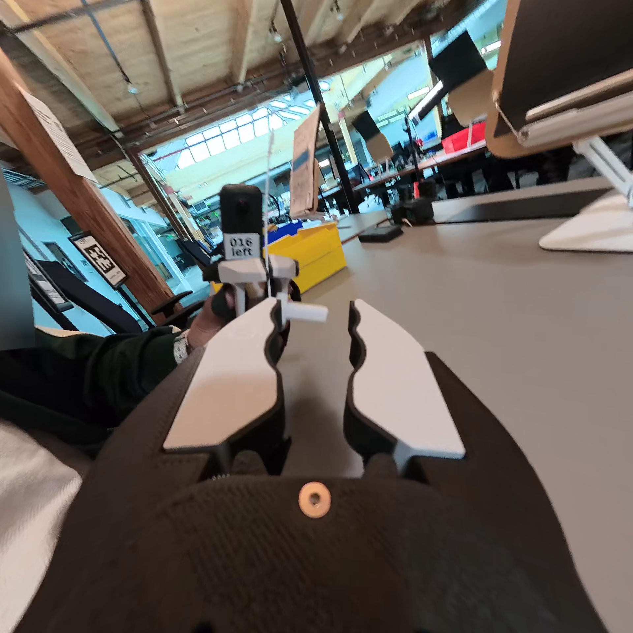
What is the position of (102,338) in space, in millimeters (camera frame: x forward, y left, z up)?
(370, 299, -31)

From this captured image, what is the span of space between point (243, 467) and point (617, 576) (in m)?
0.166

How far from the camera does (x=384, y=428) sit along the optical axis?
0.223 ft

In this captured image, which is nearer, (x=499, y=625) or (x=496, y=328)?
(x=499, y=625)

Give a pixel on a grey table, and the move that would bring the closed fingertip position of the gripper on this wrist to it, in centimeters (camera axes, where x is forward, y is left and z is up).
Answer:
[479, 325], offset (12.4, -16.6, -1.6)

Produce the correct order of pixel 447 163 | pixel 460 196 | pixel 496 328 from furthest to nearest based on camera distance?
pixel 460 196, pixel 447 163, pixel 496 328

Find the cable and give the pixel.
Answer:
(266, 208)

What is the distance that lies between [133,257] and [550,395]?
197.4 centimetres

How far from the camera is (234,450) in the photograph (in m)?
0.064

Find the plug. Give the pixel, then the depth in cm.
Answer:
(306, 313), 18.3 cm

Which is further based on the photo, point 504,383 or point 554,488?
point 504,383

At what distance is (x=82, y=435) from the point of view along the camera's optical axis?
0.278 m

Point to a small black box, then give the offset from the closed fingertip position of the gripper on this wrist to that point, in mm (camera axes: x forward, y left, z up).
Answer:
(380, 234), offset (522, -161, 198)

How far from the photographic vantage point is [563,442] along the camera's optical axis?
156 millimetres

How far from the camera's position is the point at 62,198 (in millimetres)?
1451

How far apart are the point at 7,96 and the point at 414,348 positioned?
2206 millimetres

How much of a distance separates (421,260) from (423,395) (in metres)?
0.445

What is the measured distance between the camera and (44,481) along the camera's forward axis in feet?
0.731

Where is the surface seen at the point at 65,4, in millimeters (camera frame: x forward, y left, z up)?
(2532, 2396, 2975)

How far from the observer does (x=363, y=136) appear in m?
2.619

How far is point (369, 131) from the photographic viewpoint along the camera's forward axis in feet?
8.261
